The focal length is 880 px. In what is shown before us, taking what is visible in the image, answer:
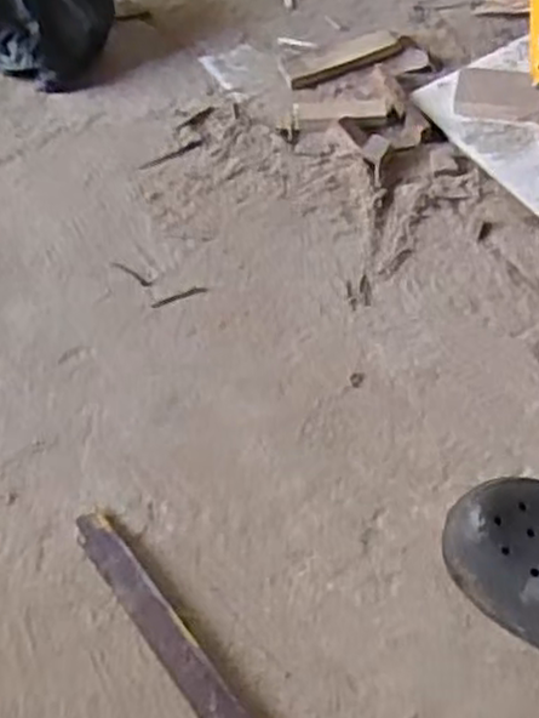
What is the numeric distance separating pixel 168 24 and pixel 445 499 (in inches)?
28.83

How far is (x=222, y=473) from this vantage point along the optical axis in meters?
0.77

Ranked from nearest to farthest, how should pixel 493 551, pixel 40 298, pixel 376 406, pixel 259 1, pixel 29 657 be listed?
1. pixel 493 551
2. pixel 29 657
3. pixel 376 406
4. pixel 40 298
5. pixel 259 1

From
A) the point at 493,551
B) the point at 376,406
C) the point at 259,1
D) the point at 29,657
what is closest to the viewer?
the point at 493,551

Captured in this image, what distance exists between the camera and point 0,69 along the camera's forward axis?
1.06 m

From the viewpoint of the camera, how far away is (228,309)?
2.848ft

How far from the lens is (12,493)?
79.3cm

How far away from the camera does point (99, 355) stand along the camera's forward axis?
86.1 centimetres

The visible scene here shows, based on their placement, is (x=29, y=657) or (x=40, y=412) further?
(x=40, y=412)

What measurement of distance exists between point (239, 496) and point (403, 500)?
0.14 metres

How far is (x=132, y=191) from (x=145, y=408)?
278 millimetres

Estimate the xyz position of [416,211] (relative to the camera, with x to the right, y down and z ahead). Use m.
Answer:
(0.152, -0.153, 0.907)

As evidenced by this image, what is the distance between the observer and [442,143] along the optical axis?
0.95m

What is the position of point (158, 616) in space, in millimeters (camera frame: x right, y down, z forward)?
(-87, 203, 700)

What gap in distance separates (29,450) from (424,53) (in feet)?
2.10

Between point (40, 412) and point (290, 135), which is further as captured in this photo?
point (290, 135)

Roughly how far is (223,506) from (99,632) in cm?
14.0

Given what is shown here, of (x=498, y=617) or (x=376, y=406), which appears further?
(x=376, y=406)

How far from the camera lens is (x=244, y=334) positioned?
0.84 meters

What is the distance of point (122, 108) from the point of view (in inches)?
41.23

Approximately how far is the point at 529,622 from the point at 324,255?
42.1cm

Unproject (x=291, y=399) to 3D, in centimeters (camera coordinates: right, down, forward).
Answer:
(2.0, 3.7, 80.5)

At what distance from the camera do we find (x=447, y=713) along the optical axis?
642mm
